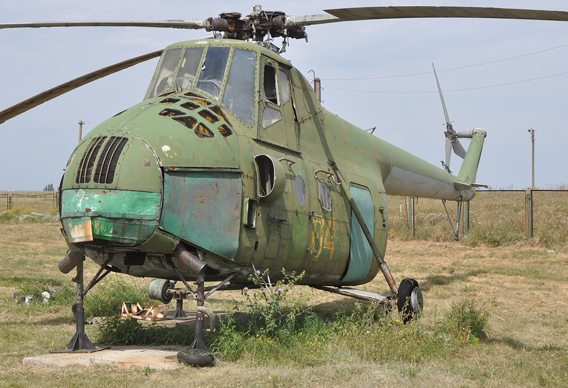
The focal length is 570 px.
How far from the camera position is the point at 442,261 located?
21.2 m

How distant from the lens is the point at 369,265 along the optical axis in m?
10.8

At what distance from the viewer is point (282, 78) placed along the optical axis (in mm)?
9041

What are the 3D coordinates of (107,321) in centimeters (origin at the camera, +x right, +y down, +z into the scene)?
(-270, 195, 871)

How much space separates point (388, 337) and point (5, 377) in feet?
15.1

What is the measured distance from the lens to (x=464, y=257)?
72.1 feet

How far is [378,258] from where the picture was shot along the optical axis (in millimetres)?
10400

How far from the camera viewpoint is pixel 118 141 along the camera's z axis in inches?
261

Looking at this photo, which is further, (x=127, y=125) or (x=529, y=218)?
(x=529, y=218)

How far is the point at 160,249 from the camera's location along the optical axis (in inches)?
262

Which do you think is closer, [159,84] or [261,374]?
[261,374]

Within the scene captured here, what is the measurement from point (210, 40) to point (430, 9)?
3223 mm

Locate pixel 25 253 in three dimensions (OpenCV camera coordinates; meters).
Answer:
(-9.25, 2.12, 20.43)

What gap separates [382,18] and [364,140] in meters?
4.87

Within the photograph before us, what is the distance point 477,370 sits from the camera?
6555 mm

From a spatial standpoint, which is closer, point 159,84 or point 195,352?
point 195,352

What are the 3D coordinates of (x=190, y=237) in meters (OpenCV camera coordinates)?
(-1.11, 0.51, 6.75)

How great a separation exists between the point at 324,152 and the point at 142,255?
4031 millimetres

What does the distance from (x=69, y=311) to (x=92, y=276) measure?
161 inches

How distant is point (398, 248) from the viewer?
82.6 feet

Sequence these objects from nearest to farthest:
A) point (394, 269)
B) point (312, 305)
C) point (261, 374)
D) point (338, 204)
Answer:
point (261, 374) < point (338, 204) < point (312, 305) < point (394, 269)

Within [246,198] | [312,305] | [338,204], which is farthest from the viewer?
[312,305]

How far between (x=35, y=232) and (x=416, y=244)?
1835 cm
